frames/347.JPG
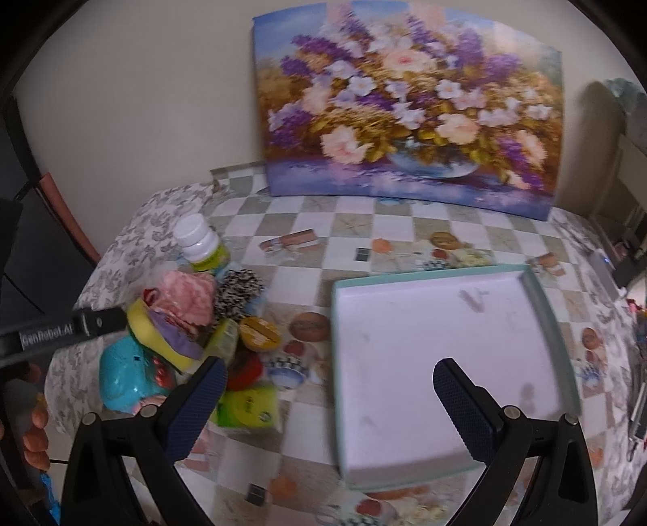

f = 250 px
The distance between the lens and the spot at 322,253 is 370 mm.
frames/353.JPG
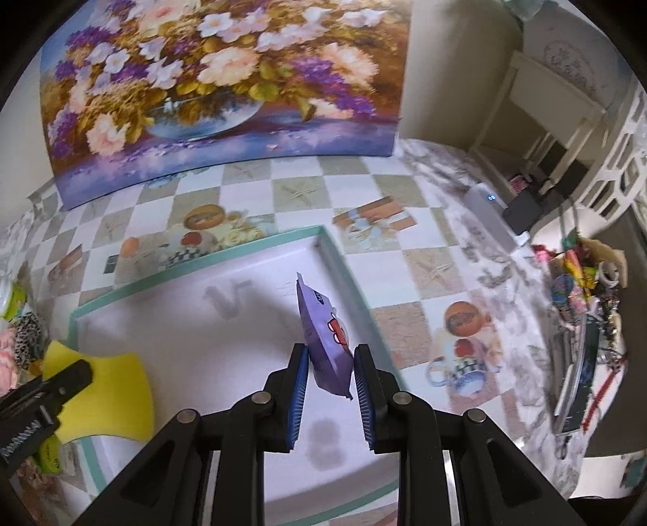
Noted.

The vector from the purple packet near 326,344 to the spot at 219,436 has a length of 65 mm.
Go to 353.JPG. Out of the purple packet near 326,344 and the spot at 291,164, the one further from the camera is the spot at 291,164.
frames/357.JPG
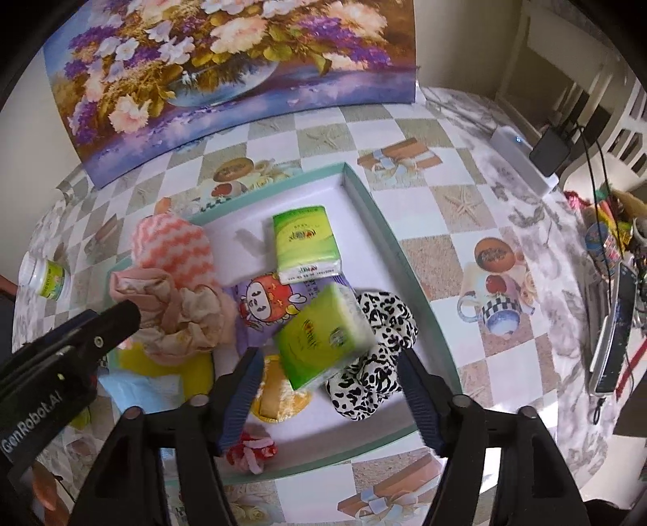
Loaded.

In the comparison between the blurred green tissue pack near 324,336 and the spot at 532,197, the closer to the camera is the blurred green tissue pack near 324,336.
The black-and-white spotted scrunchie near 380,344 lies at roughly 157 mm from the camera.
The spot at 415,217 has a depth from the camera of 229 mm.
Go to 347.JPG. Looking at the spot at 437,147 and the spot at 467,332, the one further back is the spot at 437,147.
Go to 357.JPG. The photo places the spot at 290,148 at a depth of 268 mm.
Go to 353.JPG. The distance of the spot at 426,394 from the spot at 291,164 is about 319 mm.
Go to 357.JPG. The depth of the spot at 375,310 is 174 mm.
